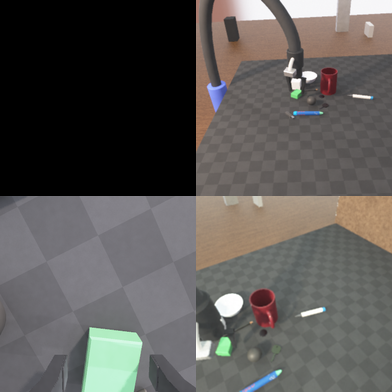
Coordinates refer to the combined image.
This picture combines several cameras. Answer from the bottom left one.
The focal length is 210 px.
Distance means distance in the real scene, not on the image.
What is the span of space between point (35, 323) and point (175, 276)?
0.354ft

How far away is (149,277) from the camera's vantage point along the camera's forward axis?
5.84 inches

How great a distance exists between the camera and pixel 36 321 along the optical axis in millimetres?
150

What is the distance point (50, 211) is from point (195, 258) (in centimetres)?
10.6

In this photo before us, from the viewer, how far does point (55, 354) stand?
155 mm

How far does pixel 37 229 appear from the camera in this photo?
0.458 feet

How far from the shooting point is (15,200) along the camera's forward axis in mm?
136

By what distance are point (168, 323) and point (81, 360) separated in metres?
0.07

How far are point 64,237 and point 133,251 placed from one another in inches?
1.94

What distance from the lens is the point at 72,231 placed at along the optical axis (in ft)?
0.46

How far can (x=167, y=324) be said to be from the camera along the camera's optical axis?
6.09 inches

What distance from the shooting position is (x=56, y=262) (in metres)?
0.14

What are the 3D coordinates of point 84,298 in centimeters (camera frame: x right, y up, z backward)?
(-1.0, -0.3, -14.9)

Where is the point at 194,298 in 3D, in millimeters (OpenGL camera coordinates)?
(71, -4, -152)
